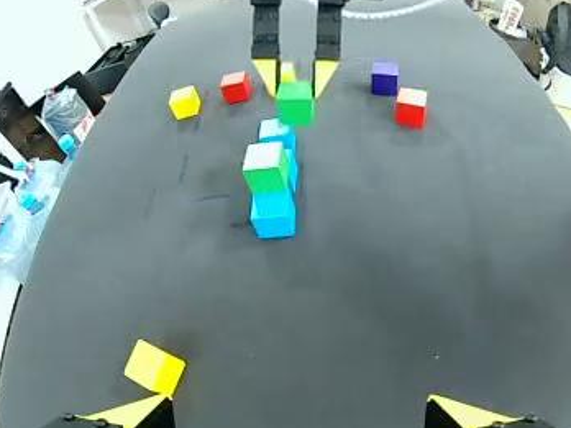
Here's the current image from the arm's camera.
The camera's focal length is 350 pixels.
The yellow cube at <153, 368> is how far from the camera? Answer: Approximately 0.213 meters.
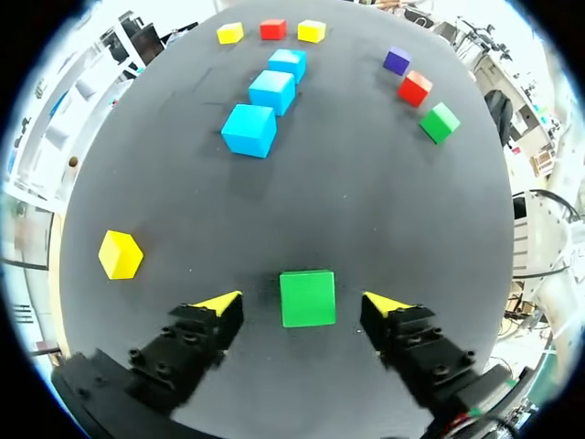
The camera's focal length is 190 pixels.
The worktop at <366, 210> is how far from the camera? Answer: Approximately 0.138 meters.
